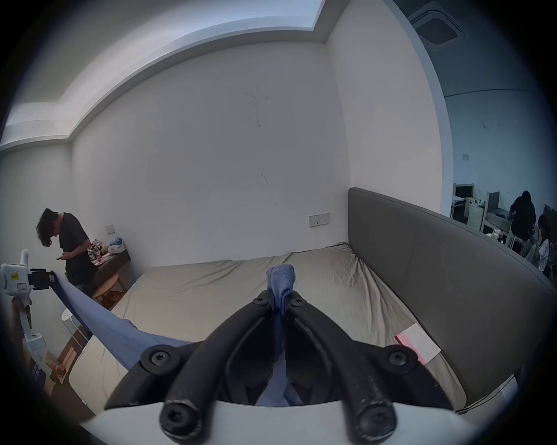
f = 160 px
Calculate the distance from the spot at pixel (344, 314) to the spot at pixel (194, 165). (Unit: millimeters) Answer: 1402 mm
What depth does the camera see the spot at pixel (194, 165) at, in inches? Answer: 44.1 in
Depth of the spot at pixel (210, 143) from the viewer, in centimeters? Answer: 108.2 cm
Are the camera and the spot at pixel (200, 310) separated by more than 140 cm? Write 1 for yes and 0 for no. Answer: 0
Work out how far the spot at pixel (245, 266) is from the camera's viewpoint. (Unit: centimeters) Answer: 127.0 cm
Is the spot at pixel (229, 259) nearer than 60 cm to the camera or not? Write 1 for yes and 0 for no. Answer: 0
